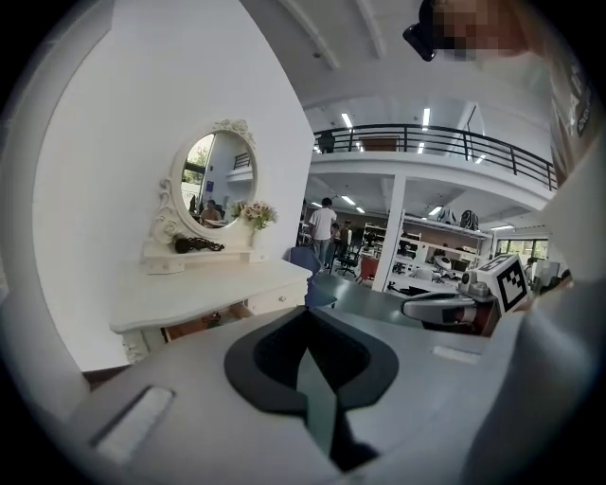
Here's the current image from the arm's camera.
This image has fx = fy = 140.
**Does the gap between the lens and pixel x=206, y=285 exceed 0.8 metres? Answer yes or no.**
No

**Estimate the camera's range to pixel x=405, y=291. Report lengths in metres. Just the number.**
3.10

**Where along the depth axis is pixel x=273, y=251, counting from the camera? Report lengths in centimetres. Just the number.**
120

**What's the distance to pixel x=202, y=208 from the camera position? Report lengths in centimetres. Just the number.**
66

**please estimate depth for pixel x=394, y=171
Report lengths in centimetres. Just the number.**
231

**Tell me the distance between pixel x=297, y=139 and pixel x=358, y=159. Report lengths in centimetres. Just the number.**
207

